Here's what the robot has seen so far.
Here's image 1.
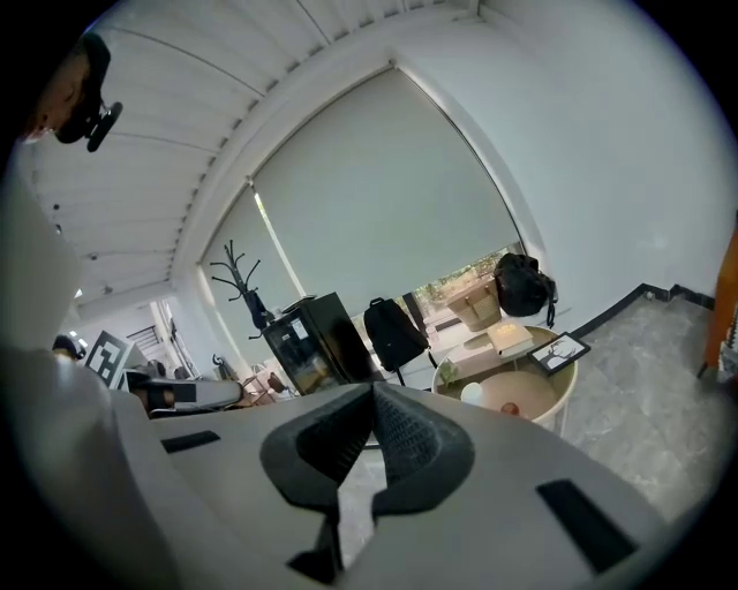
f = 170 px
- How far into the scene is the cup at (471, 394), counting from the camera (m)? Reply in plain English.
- The photo places the cup at (471, 394) at a depth of 0.5 m.
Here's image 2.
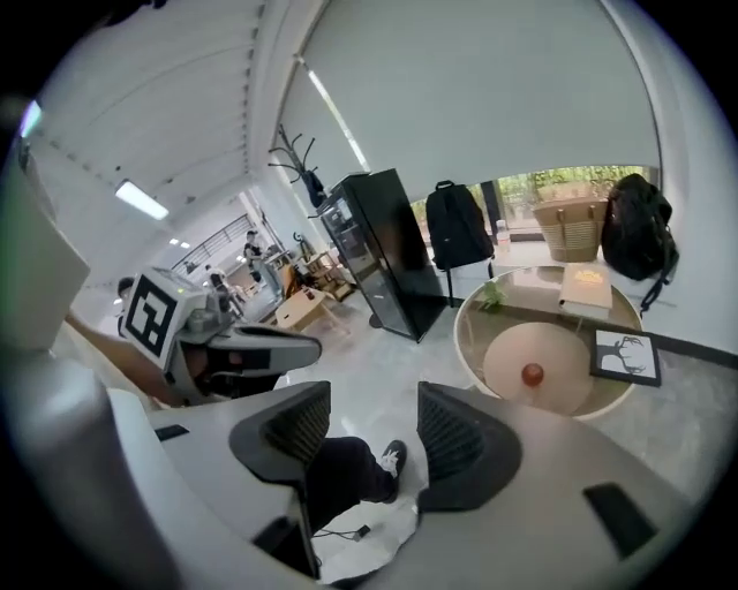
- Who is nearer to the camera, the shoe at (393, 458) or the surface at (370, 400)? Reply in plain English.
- In the depth comparison of the shoe at (393, 458) and the surface at (370, 400), the closer one is the shoe at (393, 458).
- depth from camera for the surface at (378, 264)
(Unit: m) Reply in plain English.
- The distance between the lens and the surface at (378, 264) is 1.0 m.
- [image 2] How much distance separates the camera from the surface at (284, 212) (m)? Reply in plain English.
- The surface at (284, 212) is at a depth of 3.0 m.
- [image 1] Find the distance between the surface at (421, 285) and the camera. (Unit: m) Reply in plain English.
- The surface at (421, 285) lies at roughly 1.3 m from the camera.
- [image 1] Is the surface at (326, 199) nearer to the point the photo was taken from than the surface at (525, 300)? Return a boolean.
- False
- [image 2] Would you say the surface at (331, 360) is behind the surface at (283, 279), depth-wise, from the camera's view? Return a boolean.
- False
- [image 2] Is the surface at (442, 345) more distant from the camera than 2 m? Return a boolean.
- False
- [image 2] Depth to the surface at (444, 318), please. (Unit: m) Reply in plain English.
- The surface at (444, 318) has a depth from the camera of 1.3 m.
